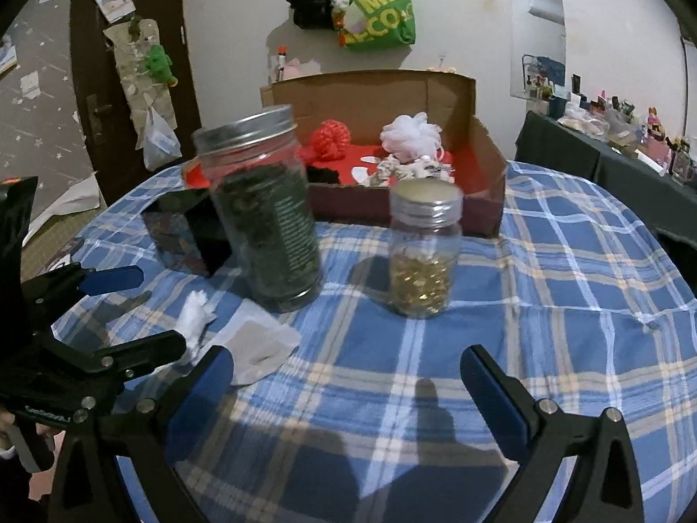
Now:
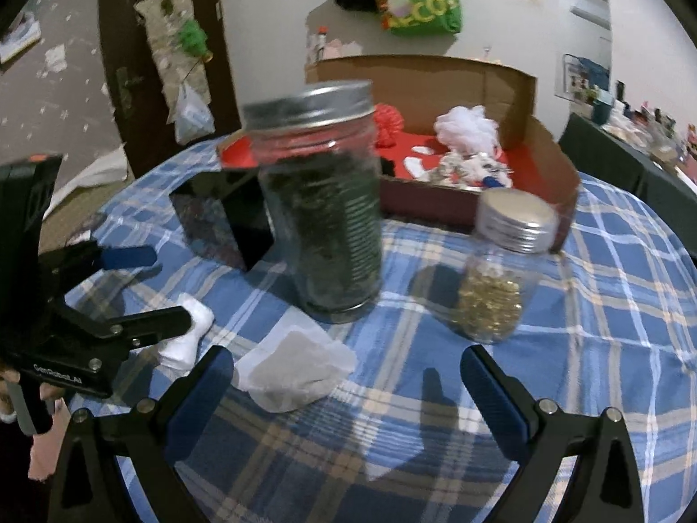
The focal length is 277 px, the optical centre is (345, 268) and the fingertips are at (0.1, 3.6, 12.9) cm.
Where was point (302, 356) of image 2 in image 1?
[255, 339]
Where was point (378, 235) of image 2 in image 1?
[311, 231]
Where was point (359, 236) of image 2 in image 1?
[291, 230]
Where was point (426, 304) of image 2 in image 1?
[364, 290]
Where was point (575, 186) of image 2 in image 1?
[501, 172]
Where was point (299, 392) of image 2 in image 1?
[252, 369]
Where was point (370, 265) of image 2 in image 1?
[305, 256]
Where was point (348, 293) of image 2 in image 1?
[289, 282]
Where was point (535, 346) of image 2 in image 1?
[470, 318]
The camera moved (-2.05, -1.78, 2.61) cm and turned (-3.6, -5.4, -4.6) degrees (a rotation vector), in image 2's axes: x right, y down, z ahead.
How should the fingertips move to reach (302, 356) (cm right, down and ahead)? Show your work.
In image 1: (255, 339)
Lens distortion: small
Corrected for the turn = (255, 339) rotated by (3.6, 5.4, 4.6) degrees = (280, 313)
Parallax in y = 313 - 356 = -43 px
Pixels from centre = 313 - 268 = 45 px
Depth = (focal length * move down - pixels from centre * move ahead) / parallax = (277 * (-1.78) - 45 * 2.61) / (-43) = (-493.06 - 117.45) / (-43) = -610.51 / (-43) = 14.2 cm
Right of the camera: about -2.3 cm
Down from the camera: about 4.7 cm
Offset = (right, down, depth) - fingertips = (-2.3, 4.7, 14.2) - (0.1, 3.6, 12.9) = (-2.4, 1.1, 1.3) cm
Is that point where the fingertips would close? maybe
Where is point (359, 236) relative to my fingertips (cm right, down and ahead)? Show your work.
In image 1: (291, 230)
Lens distortion: small
Corrected for the turn = (291, 230) rotated by (3.6, 5.4, 4.6) degrees = (321, 210)
Parallax in x = 321 - 359 = -38 px
Pixels from centre = 321 - 345 = -24 px
Depth = (focal length * move right - pixels from centre * move ahead) / parallax = (277 * (-2.05) - (-24) * 2.61) / (-38) = (-567.85 - (-62.64)) / (-38) = -505.21 / (-38) = 13.3 cm
Right of the camera = (x - centre x) * depth / focal length = (359 - 345) * 13.3 / 277 = 0.7 cm
Down from the camera = (y - centre y) * depth / focal length = (236 - 268) * 13.3 / 277 = -1.5 cm
Offset = (right, down, depth) - fingertips = (0.7, -1.5, 13.3) - (0.1, 3.6, 12.9) = (0.6, -5.1, 0.4) cm
Is that point where the fingertips would close? no
